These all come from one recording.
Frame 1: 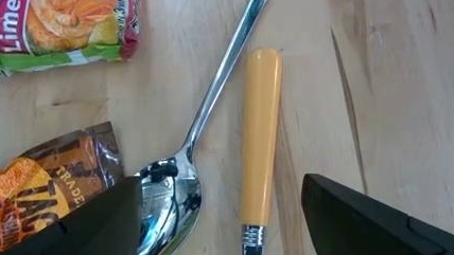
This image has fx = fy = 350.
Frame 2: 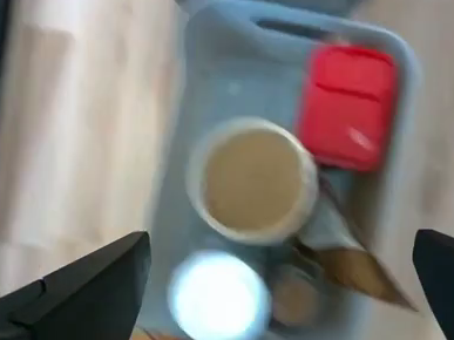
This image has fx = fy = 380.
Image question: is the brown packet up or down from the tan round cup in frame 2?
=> down
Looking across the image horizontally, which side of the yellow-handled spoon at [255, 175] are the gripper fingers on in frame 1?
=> left
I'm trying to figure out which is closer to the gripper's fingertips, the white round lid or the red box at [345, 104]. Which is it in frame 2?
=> white round lid
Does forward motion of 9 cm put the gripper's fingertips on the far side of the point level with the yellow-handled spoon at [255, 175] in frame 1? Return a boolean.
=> true
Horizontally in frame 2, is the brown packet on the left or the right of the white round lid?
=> right
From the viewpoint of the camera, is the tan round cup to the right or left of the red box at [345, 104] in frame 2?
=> left
